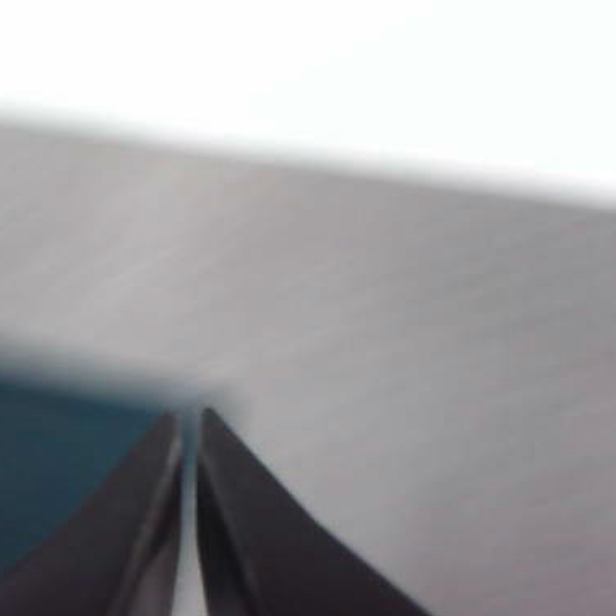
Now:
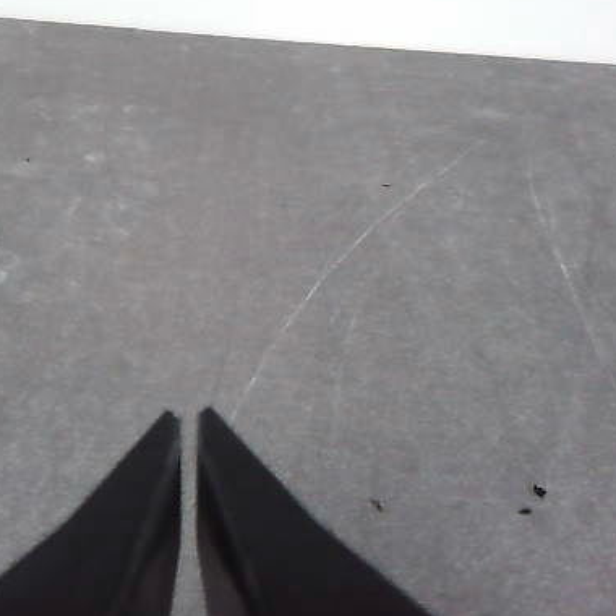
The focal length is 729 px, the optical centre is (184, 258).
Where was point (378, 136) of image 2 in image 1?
[595, 325]
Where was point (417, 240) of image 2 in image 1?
[615, 474]
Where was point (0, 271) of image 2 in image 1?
hidden
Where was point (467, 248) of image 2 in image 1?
out of view
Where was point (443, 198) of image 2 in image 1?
out of view
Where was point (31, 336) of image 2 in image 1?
hidden
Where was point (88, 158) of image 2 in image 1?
[318, 333]
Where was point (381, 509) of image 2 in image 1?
out of view
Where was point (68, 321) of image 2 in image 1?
hidden
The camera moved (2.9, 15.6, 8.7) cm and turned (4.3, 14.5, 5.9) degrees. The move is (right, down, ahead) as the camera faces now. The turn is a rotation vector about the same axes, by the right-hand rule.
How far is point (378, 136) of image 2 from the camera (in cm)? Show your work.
Same point in image 1: (595, 325)
Lens distortion: small
Corrected for the turn = (595, 325) rotated by (-4.3, -14.5, -5.9) degrees = (387, 341)
Shift in y = 341 - 136 = 205 px
Pixels from centre = 341 - 258 = 83 px
Depth = (focal length · move down - pixels from centre · move ahead) / shift = (729 · 15.6 - 83 · 8.7) / 205 = (11372.4 - 722.1) / 205 = 10650.3 / 205 = 52.0 cm
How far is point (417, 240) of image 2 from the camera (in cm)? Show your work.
Same point in image 1: (615, 474)
Lens distortion: small
Corrected for the turn = (615, 474) rotated by (-4.3, -14.5, -5.9) degrees = (421, 475)
Shift in y = 475 - 240 = 235 px
Pixels from centre = 475 - 258 = 217 px
Depth = (focal length · move down - pixels from centre · move ahead) / shift = (729 · 15.6 - 217 · 8.7) / 235 = (11372.4 - 1887.9) / 235 = 9484.5 / 235 = 40.4 cm
